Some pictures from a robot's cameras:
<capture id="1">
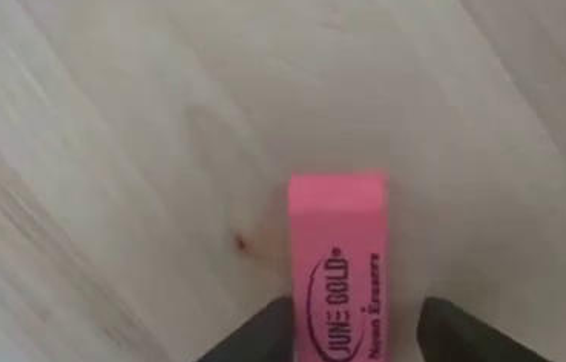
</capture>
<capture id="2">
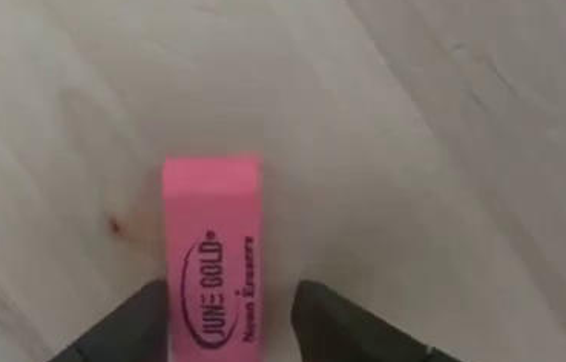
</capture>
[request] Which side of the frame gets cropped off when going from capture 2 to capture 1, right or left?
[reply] Right
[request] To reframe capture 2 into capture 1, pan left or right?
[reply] Left
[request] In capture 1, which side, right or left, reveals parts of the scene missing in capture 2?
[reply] Left
